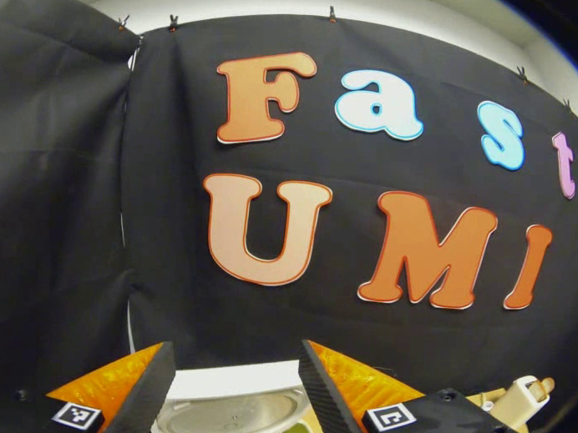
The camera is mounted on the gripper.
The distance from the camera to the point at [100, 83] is 561 mm.
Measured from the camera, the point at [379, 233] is 606 mm away.
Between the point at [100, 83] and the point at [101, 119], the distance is 142 mm.
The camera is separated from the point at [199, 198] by 698 mm.
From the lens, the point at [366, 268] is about 613 mm away.
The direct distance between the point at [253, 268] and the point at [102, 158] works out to 559 mm.
